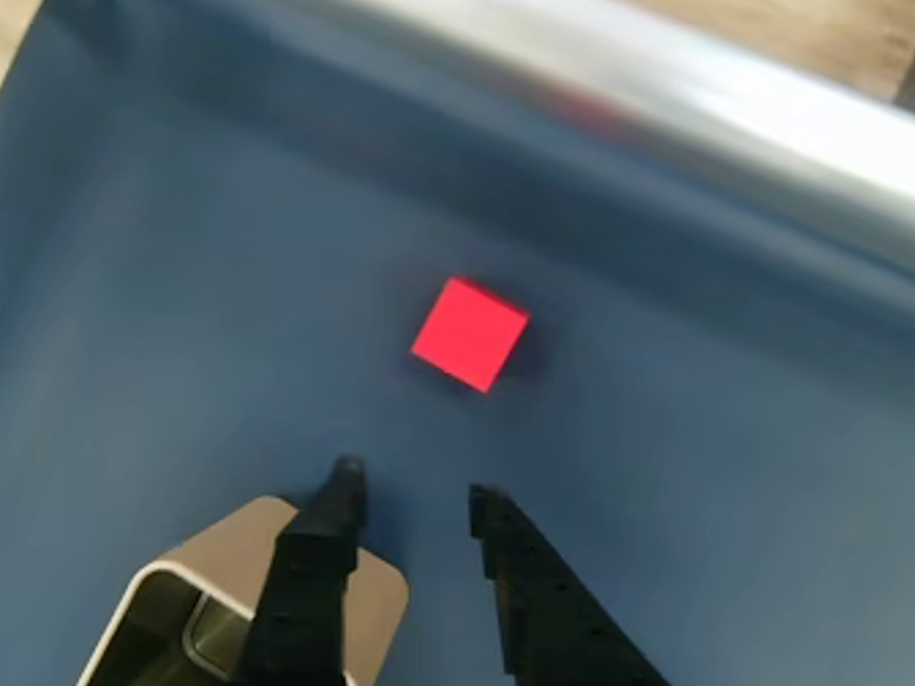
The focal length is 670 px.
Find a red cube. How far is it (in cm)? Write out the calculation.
Position in the image: (472, 330)
Edges: (430, 312), (509, 355)
Apparent size = sqrt((509 - 430)**2 + (355 - 312)**2) = 90 px
Real size ~ 2.9 cm
Depth = focal length * real size / apparent size = 670 * 2.9 / 90 = 21.6 cm
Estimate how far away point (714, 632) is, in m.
0.225
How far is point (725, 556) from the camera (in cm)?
22.5
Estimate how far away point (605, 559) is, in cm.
23.0
